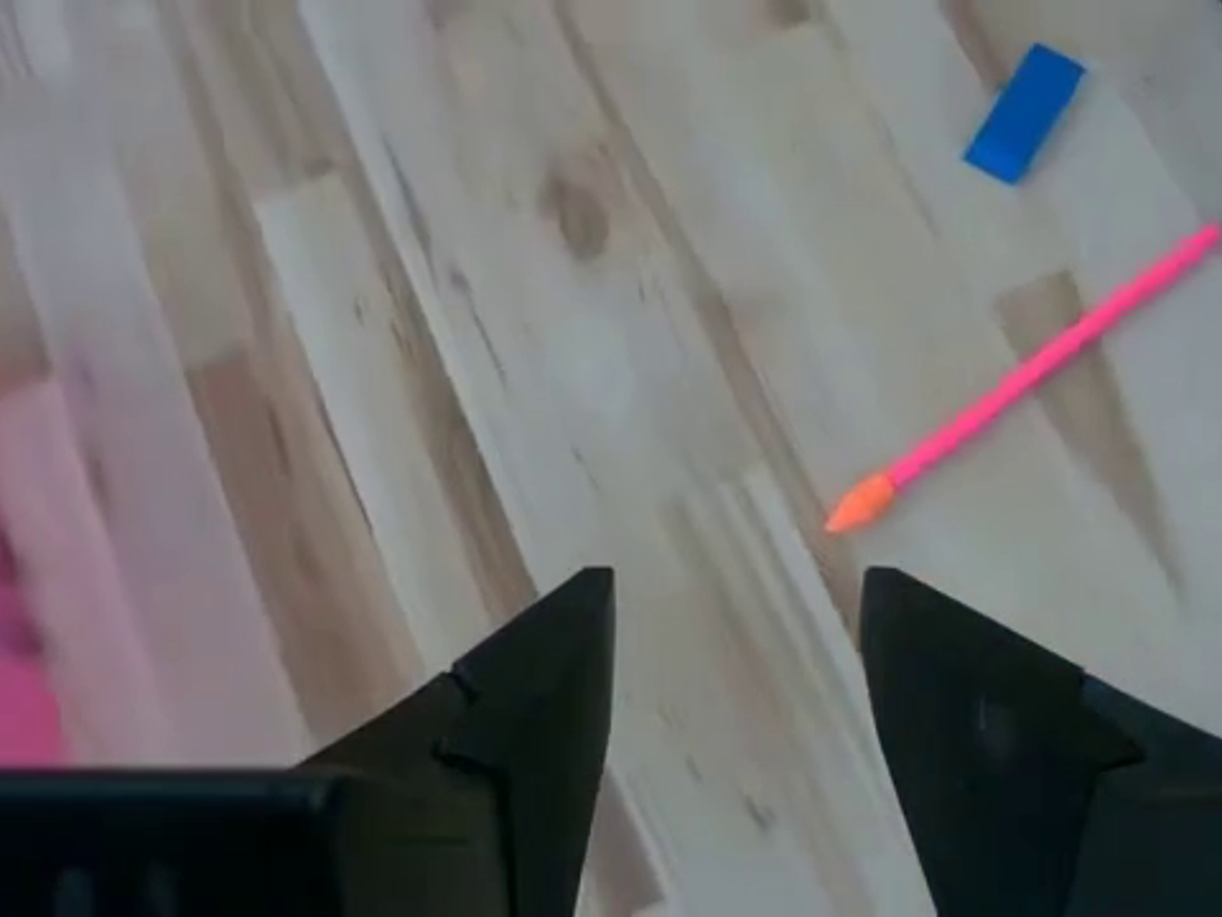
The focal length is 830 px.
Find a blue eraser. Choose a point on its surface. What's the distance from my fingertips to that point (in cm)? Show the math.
Where the fingertips would meet: at (754, 611), depth ≈ 11.0 cm
Blue eraser: at (1037, 98), depth ≈ 29.4 cm
Ahead = object depth - fingertip depth = 29.4 - 11.0 = 18.4 cm
Right of the fingertips ≈ 11.9 cm
Down from the fingertips ≈ -15.1 cm
Straight-line distance = sqrt(ahead^2 + right^2 + down^2) = sqrt(18.4^2 + 11.9^2 + (-15.1)^2) = 26.6 cm
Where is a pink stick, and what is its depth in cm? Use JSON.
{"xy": [1167, 271], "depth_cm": 28.2}
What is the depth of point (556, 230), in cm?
29.8
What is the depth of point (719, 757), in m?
0.266
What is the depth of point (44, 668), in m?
0.279
